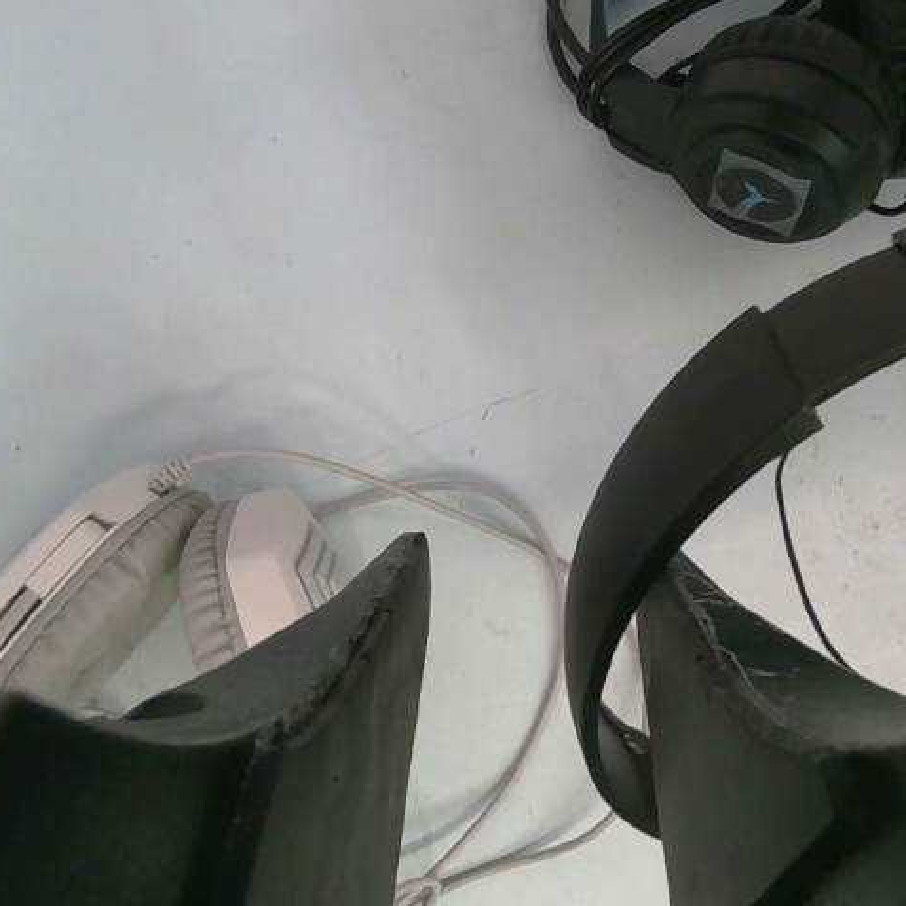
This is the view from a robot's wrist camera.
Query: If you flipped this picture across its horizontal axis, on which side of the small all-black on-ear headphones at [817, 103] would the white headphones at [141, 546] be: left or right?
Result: Left
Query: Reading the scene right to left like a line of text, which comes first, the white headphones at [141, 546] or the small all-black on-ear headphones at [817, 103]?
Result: The small all-black on-ear headphones
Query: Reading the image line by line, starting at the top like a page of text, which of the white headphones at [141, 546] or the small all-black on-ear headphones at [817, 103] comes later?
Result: The white headphones
